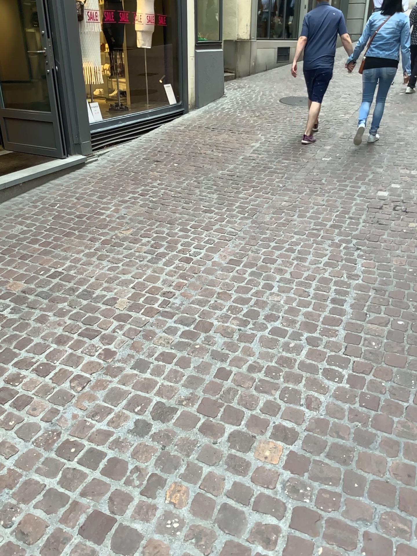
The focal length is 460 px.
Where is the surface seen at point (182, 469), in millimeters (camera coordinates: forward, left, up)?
(1774, 97, -758)

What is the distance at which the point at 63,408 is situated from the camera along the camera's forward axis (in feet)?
6.82

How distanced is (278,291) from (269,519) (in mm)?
1488

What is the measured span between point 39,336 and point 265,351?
124 centimetres

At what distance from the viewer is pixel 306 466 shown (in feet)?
5.81

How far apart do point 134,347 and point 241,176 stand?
2805mm

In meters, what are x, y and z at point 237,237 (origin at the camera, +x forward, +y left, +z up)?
(3.56, -0.22, 0.27)

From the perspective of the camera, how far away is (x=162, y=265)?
3205 mm

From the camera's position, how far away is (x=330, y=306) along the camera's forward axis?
2.70m

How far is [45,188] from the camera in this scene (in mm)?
4531

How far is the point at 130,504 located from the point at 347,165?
4211mm

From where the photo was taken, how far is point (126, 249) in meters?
3.41

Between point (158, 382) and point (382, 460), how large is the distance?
1.03 metres

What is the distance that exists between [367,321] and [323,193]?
2.01 m

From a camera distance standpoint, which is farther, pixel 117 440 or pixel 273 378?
pixel 273 378

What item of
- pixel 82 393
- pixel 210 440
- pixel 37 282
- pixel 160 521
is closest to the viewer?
pixel 160 521

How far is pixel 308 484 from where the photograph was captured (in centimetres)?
171

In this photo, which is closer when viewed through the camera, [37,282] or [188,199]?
[37,282]

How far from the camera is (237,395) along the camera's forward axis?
6.95 ft

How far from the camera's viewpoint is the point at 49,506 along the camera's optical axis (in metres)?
1.66

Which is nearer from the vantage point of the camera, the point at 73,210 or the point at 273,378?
the point at 273,378

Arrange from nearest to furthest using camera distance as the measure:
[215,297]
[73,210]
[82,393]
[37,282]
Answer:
[82,393]
[215,297]
[37,282]
[73,210]

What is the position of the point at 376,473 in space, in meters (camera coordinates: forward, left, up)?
(1.73, -0.63, -0.76)
